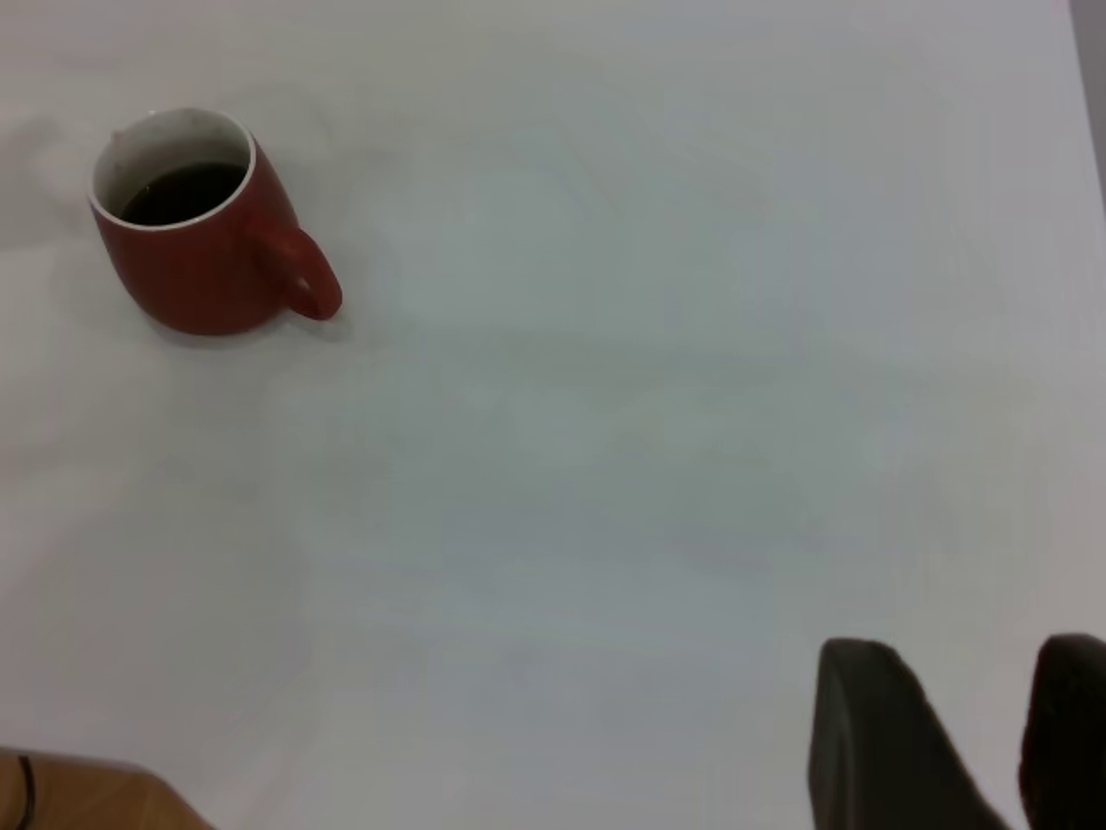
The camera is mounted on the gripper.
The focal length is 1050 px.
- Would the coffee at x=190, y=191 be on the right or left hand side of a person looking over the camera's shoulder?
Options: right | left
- left
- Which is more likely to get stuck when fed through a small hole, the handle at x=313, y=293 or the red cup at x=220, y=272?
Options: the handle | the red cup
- the red cup
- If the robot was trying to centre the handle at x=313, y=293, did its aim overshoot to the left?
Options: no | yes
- no
